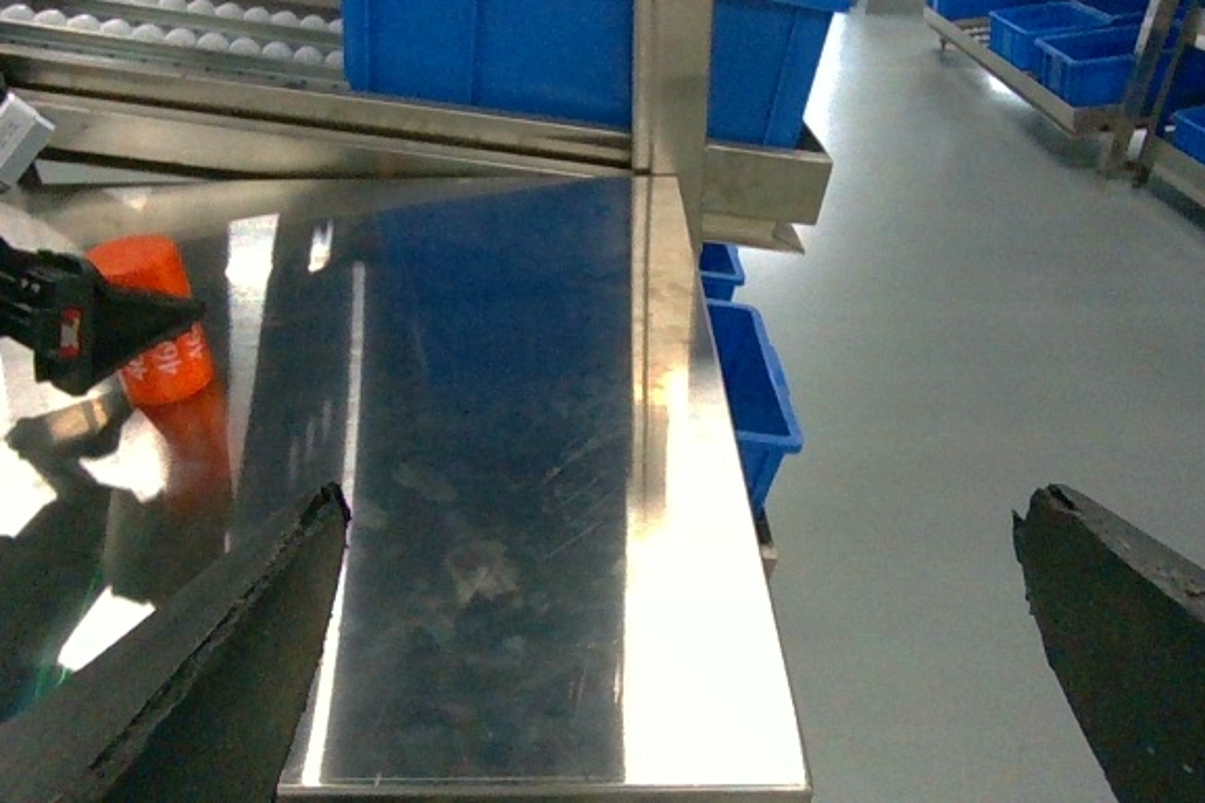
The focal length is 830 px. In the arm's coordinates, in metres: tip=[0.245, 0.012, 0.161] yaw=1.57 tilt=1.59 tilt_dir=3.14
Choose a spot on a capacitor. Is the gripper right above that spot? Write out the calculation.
Capacitor: at (176, 361)
Where the gripper would land: below the image
Gap right in the image ≈ -0.244 m
Gap up in the image ≈ 0.306 m
Image right, in the arm's axes = (cos(yaw), sin(yaw)) = (cos(1.57), sin(1.57)) = (0.001, 1.000)
Image up, in the arm's axes = (-sin(yaw), cos(yaw)) = (-1.000, 0.001)
Move = gap right · image right + gap up · image up = -0.244 · (0.001, 1.000) + 0.306 · (-1.000, 0.001) = (-0.306, -0.244) m
New position = tip + move = (0.245, 0.012) + (-0.306, -0.244) = (-0.061, -0.232) m
Distance to move = √((-0.306)² + (-0.244)²) = 0.391 m
Lined up (within 0.02 m)? 0.391 ≥ 0.02, so no
